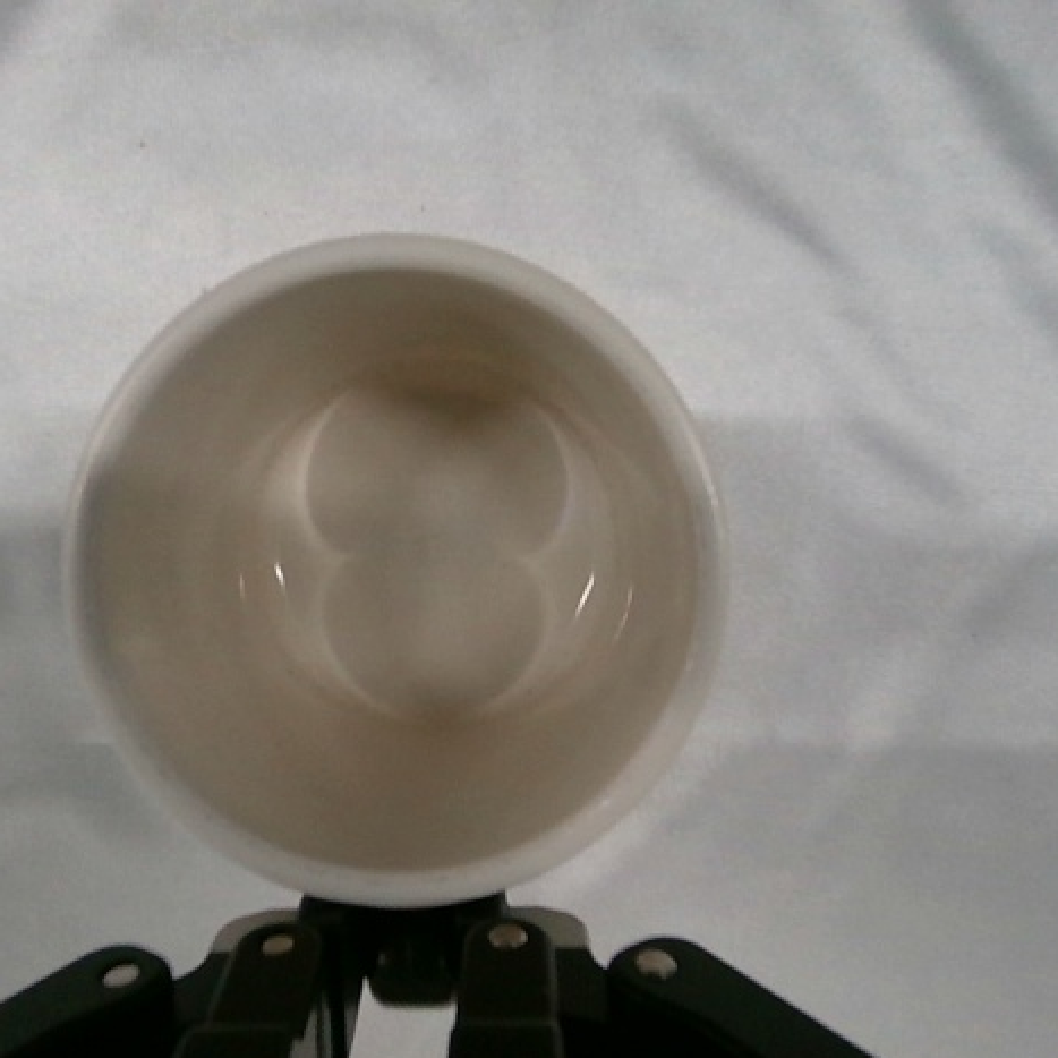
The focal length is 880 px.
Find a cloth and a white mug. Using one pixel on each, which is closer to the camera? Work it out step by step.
Cloth: pixel (891, 227), depth ≈ 25.9 cm
White mug: pixel (399, 522), depth ≈ 20.1 cm
Compare the depths: 20.1 < 25.9
Closer: white mug
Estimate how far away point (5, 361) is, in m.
0.273
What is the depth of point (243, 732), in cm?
16.0
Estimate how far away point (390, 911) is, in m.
0.137
